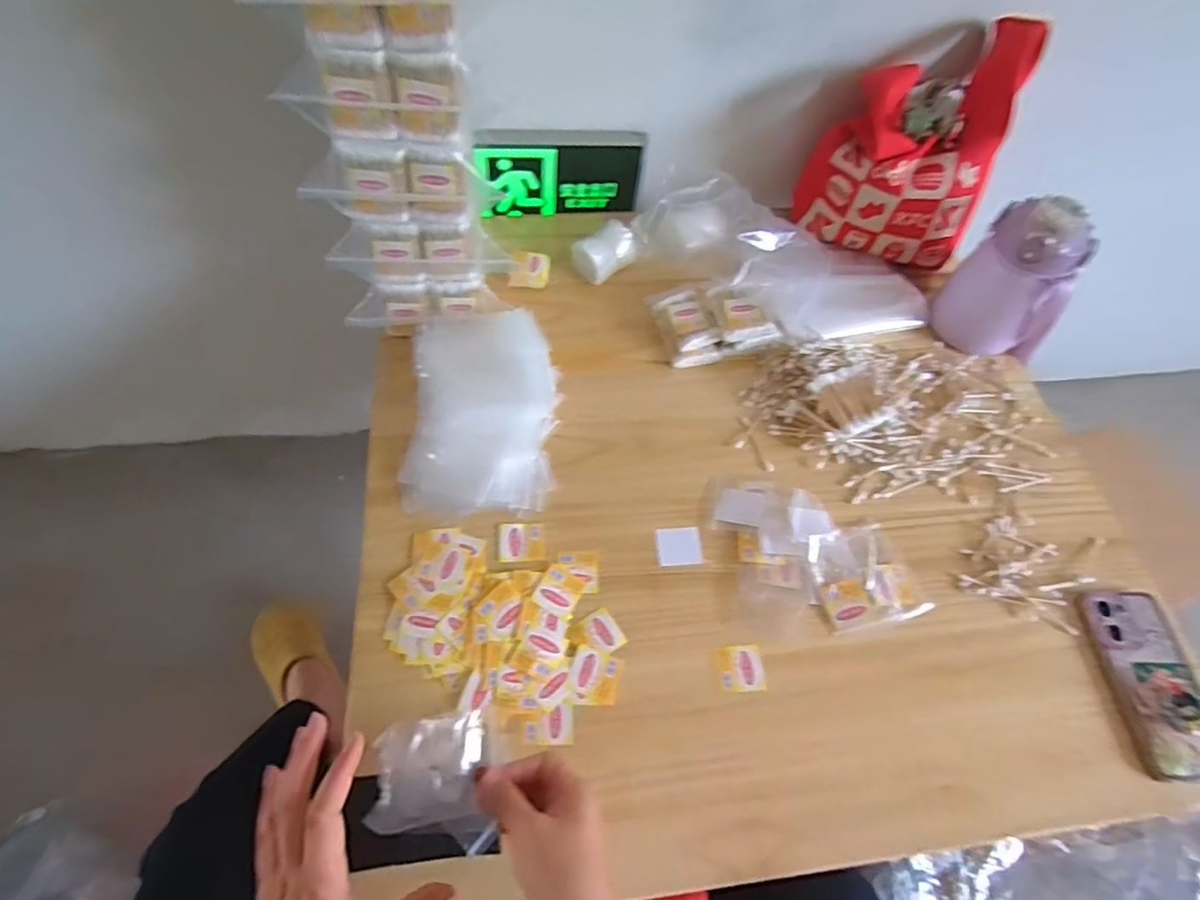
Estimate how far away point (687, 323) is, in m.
0.709
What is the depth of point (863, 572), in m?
0.568
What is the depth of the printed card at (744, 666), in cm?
54.0
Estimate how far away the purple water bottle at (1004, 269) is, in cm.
69.8
